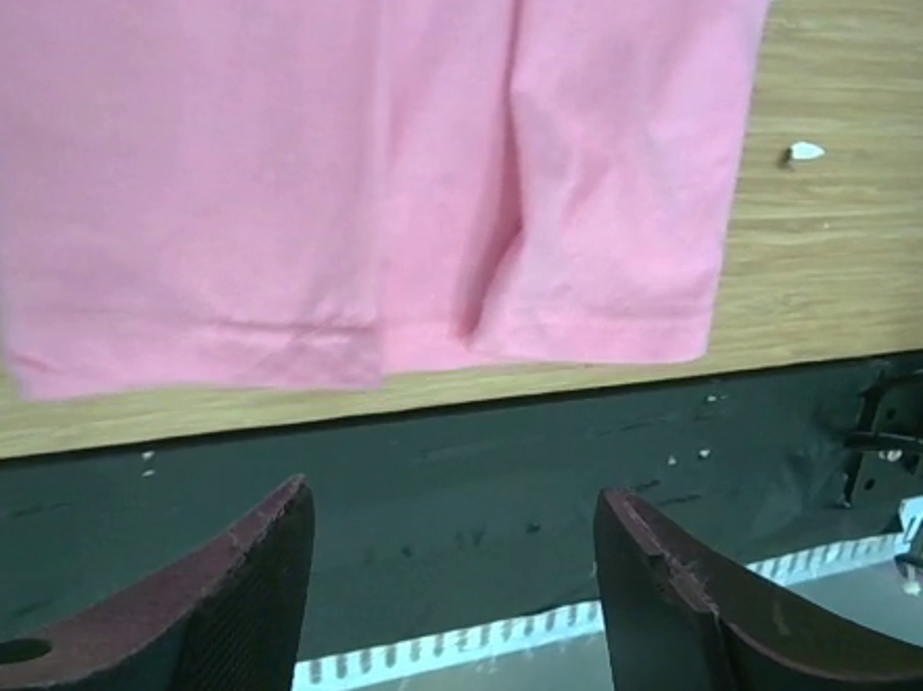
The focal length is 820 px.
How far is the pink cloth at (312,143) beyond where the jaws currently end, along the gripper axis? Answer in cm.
The pink cloth at (312,143) is 14.3 centimeters ahead.
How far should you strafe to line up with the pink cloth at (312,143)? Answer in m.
Maybe 0.047 meters to the left.
